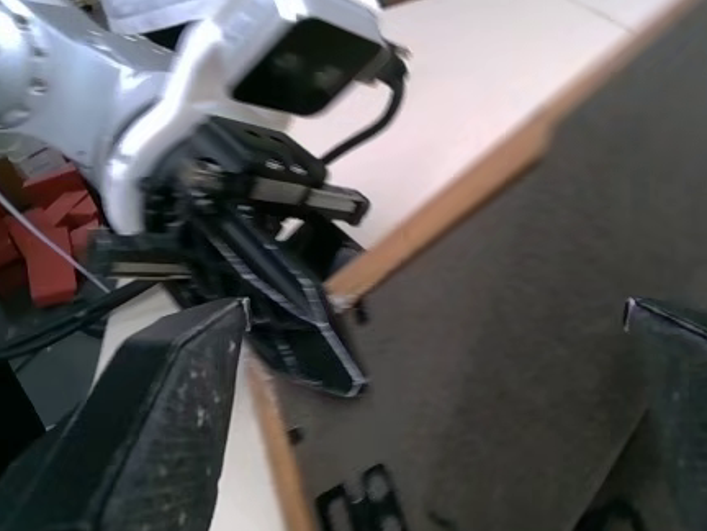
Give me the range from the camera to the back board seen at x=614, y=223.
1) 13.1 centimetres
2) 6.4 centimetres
1
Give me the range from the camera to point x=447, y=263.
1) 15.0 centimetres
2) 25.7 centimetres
1
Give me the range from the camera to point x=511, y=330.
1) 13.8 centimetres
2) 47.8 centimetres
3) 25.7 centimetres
1
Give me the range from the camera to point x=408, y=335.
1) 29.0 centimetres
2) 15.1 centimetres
2
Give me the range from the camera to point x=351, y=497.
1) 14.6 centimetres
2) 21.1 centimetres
1
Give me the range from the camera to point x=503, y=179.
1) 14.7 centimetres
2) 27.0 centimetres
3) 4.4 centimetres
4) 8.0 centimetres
1
